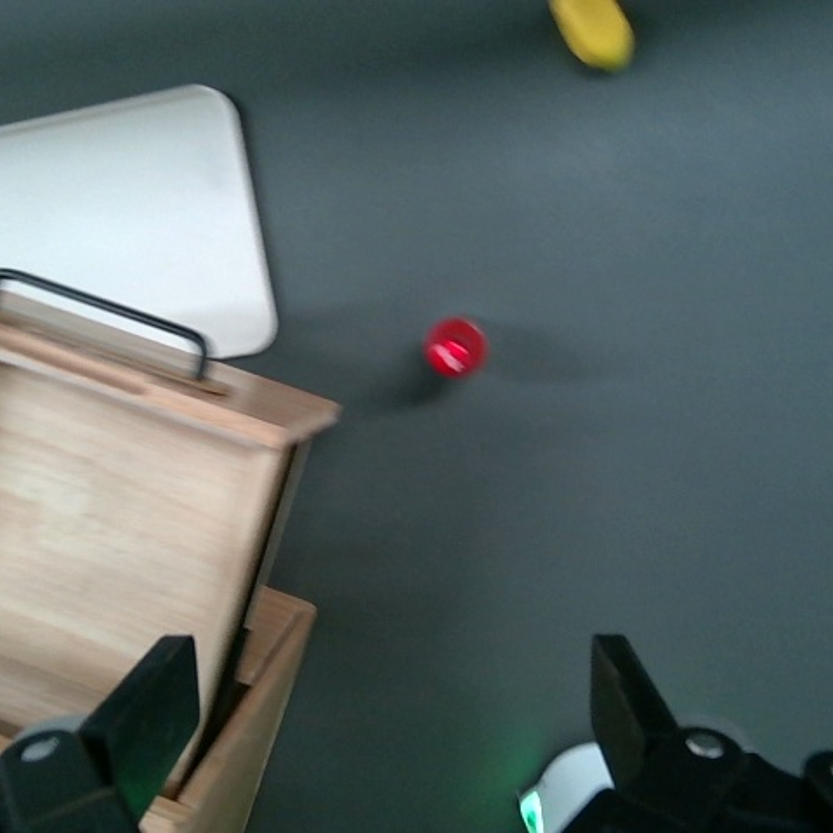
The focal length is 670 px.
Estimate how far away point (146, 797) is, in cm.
11.7
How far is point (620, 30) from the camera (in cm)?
59.9
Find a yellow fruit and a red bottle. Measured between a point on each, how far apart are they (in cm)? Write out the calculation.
Yellow fruit: pixel (592, 32), depth ≈ 59.7 cm
Red bottle: pixel (455, 347), depth ≈ 58.7 cm
Gap across the image ≈ 31.2 cm
Depth gap = 59.7 − 58.7 = 1.0 cm
Total distance = √(gap across the image² + depth gap²) = √(31.2² + 1.0²) = 31.2 cm
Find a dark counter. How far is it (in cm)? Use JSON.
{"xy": [700, 209], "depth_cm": 64.9}
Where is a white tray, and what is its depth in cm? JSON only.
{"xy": [94, 202], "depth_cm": 69.6}
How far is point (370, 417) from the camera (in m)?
0.715
